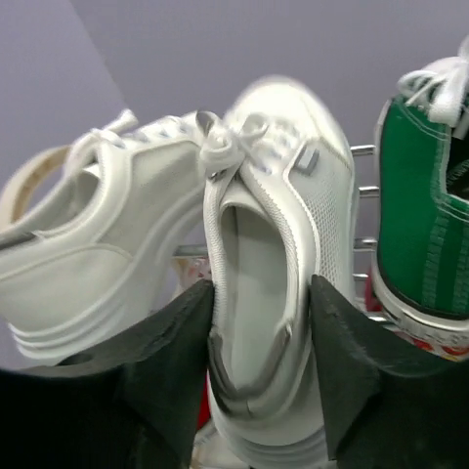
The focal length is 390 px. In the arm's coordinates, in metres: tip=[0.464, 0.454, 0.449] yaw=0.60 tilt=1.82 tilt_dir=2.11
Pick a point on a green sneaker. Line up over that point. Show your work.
Green sneaker: pixel (447, 278)
Spot straight below the gripper: (264, 293)
Gap right in the picture ≈ 0.070 m
Gap up in the picture ≈ -0.001 m
Picture right, in the arm's axes = (cos(yaw), sin(yaw)) = (cos(0.60), sin(0.60)) = (0.825, 0.565)
Picture up, in the arm's axes = (-sin(yaw), cos(yaw)) = (-0.565, 0.825)
Move = gap right × picture right + gap up × picture up = 0.070 × (0.825, 0.565) + (-0.001) × (-0.565, 0.825) = (0.058, 0.039) m
Goal = tip + move = (0.464, 0.454) + (0.058, 0.039) = (0.522, 0.493) m
Distance to move = √(0.058² + 0.039²) = 0.070 m
Lined up already (within 0.02 m)? 0.070 ≥ 0.02, so no
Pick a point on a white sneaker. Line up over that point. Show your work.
White sneaker: pixel (280, 195)
Spot straight below the gripper: (264, 293)
Gap right in the picture ≈ 0.014 m
Gap up in the picture ≈ 0.019 m
Picture right, in the arm's axes = (cos(yaw), sin(yaw)) = (cos(0.60), sin(0.60)) = (0.825, 0.565)
Picture up, in the arm's axes = (-sin(yaw), cos(yaw)) = (-0.565, 0.825)
Move = gap right × picture right + gap up × picture up = 0.014 × (0.825, 0.565) + 0.019 × (-0.565, 0.825) = (0.001, 0.024) m
Goal = tip + move = (0.464, 0.454) + (0.001, 0.024) = (0.465, 0.478) m
Distance to move = √(0.001² + 0.024²) = 0.024 m
Lined up already (within 0.02 m)? 0.024 ≥ 0.02, so no
